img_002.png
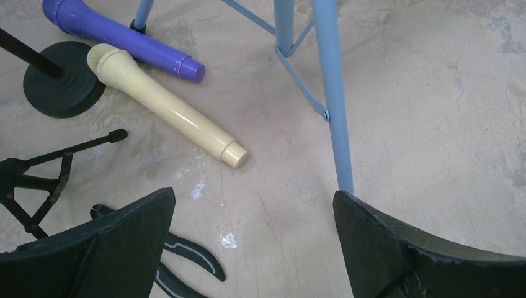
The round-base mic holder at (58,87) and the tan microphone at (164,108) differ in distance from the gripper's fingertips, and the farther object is the round-base mic holder.
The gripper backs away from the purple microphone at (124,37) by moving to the right.
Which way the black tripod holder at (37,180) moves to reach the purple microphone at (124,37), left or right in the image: right.
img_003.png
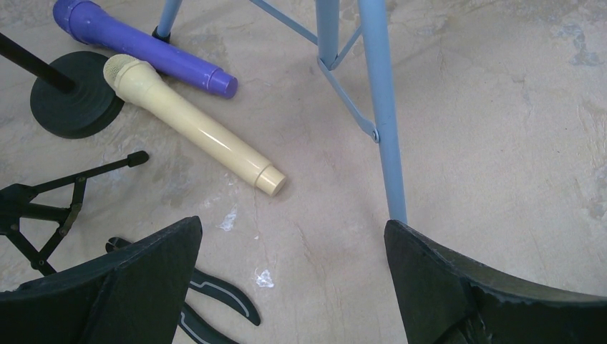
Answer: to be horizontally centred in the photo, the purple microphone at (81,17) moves right.
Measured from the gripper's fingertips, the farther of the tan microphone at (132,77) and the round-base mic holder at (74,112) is the round-base mic holder.
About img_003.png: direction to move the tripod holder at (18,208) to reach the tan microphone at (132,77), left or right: right
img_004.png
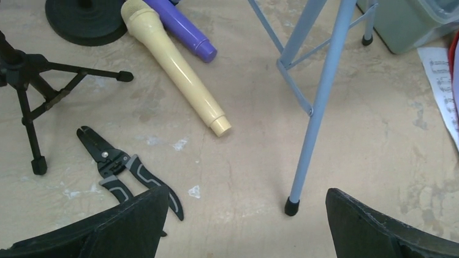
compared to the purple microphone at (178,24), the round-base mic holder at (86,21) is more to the left in this shot.
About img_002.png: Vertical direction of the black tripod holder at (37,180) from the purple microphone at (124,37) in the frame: down
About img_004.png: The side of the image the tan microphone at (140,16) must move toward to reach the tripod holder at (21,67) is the left.
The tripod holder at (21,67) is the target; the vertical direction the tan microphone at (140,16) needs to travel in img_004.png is down.
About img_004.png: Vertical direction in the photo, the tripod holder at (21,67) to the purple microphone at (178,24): up.
